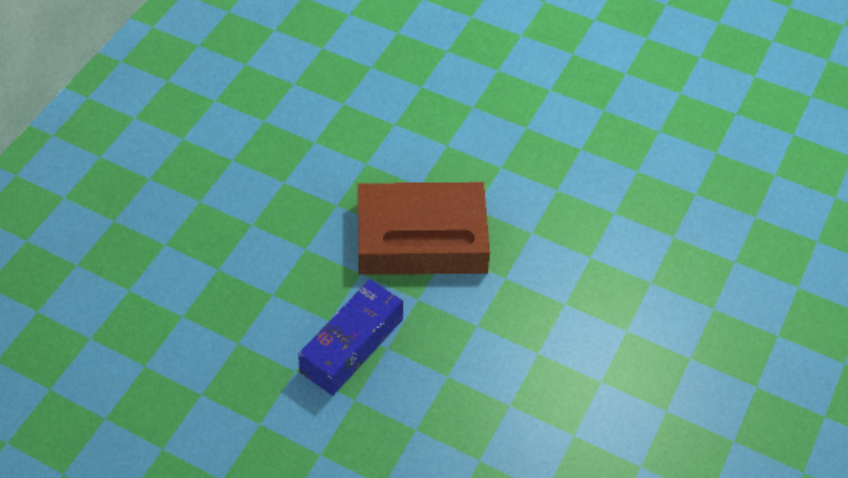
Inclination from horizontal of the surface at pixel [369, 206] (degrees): 0
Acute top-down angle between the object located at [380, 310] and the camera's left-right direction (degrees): 53
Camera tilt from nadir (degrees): 37
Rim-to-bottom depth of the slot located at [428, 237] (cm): 0.7
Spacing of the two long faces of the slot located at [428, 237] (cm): 1.3
